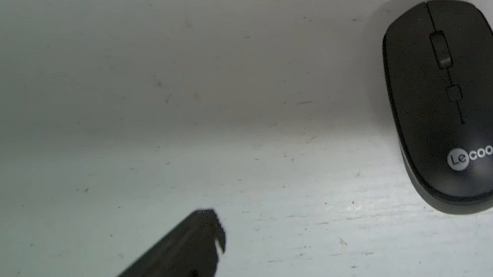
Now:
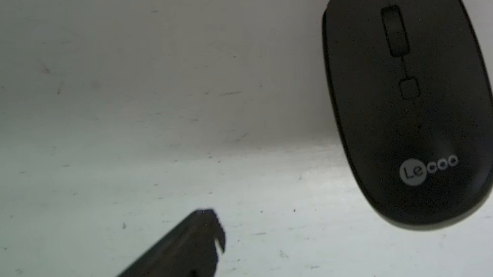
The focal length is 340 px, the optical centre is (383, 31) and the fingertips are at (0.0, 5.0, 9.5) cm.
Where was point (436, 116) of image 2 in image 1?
[475, 115]
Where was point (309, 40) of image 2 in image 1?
[369, 59]
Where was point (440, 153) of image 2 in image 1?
[479, 144]
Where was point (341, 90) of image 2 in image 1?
[399, 94]
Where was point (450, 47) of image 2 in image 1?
[483, 62]
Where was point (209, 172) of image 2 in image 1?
[284, 169]
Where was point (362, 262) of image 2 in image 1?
[409, 248]
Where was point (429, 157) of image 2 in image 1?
[470, 147]
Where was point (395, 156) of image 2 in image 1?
[443, 146]
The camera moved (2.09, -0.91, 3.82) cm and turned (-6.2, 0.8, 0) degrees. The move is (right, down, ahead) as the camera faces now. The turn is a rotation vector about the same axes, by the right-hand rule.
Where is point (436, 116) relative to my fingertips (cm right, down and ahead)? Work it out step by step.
Match in image 1: (475, 115)
Lens distortion: small
Without the rotation = (475, 115) rotated by (6.2, -0.8, 0) degrees = (468, 77)
Disparity in y = 77 - 116 = -39 px
Pixels from centre = 77 - 31 = 46 px
Depth = (focal length * move down - pixels from centre * move ahead) / disparity = (340 * (-0.91) - 46 * 3.82) / (-39) = (-309.4 - 175.72) / (-39) = -485.12 / (-39) = 12.4 cm
Right of the camera ≈ 1.9 cm
Down from the camera ≈ 2.9 cm
From the fingertips = (right, down, depth) - fingertips = (1.9, 2.9, 12.4) - (0.0, 5.0, 9.5) = (1.9, -2.1, 2.9) cm
Between the fingers? no
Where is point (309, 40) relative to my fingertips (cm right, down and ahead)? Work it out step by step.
Match in image 1: (369, 59)
Lens distortion: small
Without the rotation = (369, 59) rotated by (6.2, -0.8, 0) degrees = (364, 22)
Disparity in x = 364 - 309 = 55 px
Pixels from centre = 364 - 383 = -19 px
Depth = (focal length * move right - pixels from centre * move ahead) / disparity = (340 * 2.09 - (-19) * 3.82) / 55 = (710.6 - (-72.58)) / 55 = 783.18 / 55 = 14.2 cm
Right of the camera = (x - centre x) * depth / focal length = (309 - 383) * 14.2 / 340 = -3.1 cm
Down from the camera = (y - centre y) * depth / focal length = (40 - 31) * 14.2 / 340 = 0.4 cm
From the fingertips = (right, down, depth) - fingertips = (-3.1, 0.4, 14.2) - (0.0, 5.0, 9.5) = (-3.1, -4.6, 4.7) cm
Between the fingers? no
